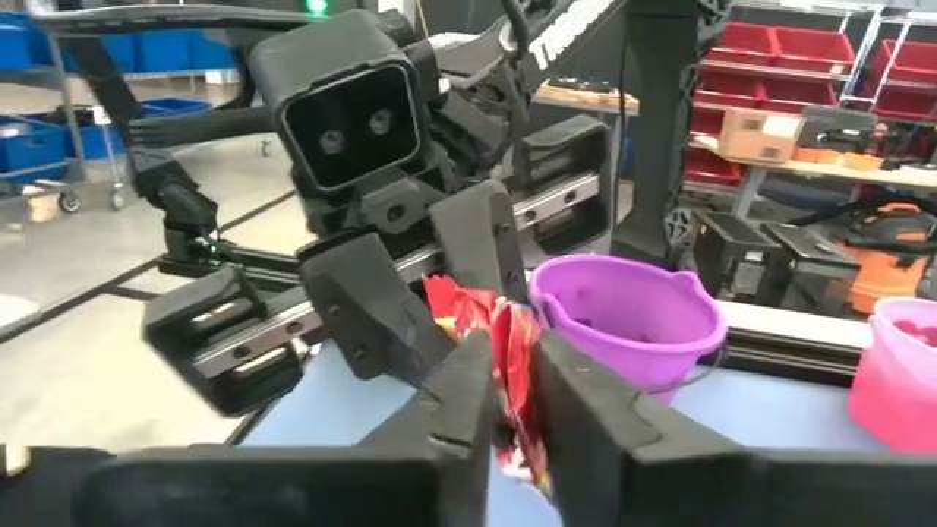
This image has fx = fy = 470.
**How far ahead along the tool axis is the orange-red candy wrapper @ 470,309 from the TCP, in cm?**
1.2

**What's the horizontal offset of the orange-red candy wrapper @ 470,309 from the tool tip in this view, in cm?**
left: 1.1

